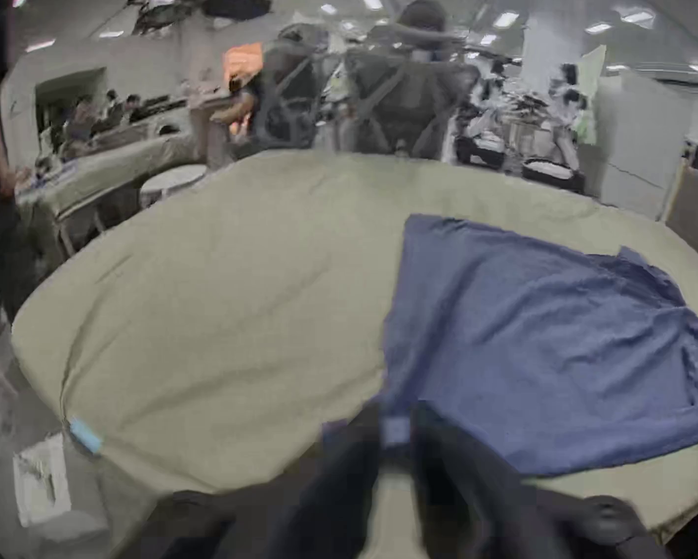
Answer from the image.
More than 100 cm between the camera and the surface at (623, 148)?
yes
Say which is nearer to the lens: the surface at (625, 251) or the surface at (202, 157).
the surface at (625, 251)
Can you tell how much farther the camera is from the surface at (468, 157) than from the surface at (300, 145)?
176 cm
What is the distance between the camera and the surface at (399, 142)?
106 cm
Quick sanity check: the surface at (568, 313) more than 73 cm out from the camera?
no
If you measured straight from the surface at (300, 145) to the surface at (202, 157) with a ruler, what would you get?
82 cm
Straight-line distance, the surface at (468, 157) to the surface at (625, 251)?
337 cm
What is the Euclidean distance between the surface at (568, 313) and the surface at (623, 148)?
334 cm
